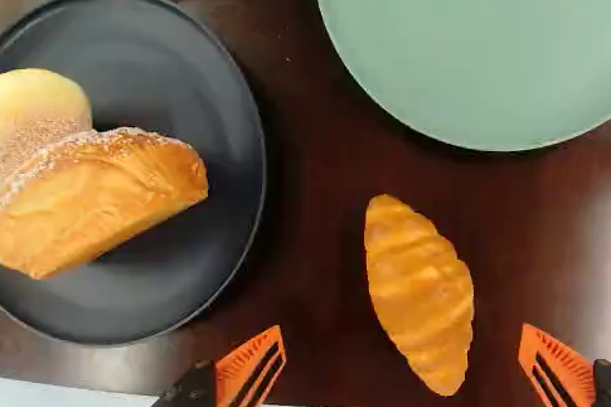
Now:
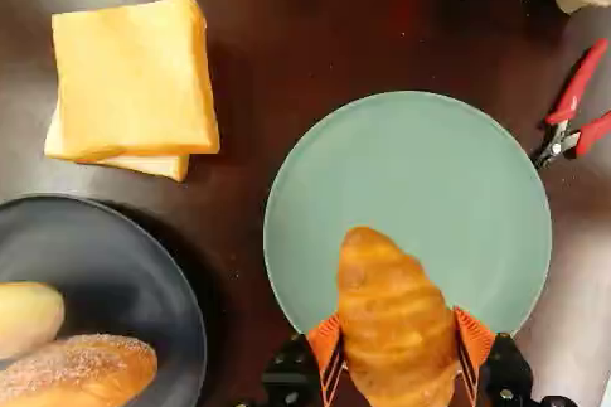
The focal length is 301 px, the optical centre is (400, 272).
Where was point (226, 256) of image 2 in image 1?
[272, 36]
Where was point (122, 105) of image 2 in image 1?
out of view
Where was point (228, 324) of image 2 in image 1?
[285, 123]
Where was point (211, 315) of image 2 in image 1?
[263, 115]
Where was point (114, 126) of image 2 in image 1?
out of view
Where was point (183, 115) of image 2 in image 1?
out of view
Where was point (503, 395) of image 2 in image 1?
on the gripper
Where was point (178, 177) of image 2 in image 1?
out of view
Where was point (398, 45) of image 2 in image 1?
out of view
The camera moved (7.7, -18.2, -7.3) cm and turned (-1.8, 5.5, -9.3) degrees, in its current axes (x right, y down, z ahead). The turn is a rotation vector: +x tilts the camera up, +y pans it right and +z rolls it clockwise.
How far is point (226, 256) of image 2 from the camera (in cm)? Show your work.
Match in image 1: (272, 36)
Lens distortion: small
With the camera's turn undone = (272, 36) rotated by (1.8, -5.5, 9.3) degrees = (277, -11)
Shift in y = -11 - 256 = -267 px
Pixels from centre = -11 - 272 = -283 px
Depth = (focal length × move down - pixels from centre × move ahead) / shift = (301 × (-18.2) - (-283) × (-7.3)) / (-267) = (-5478.2 - 2065.9) / (-267) = -7544.1 / (-267) = 28.3 cm
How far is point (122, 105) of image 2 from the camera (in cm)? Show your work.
Match in image 1: out of view, so can't triangulate
Depth by eye ≈ 22.5 cm
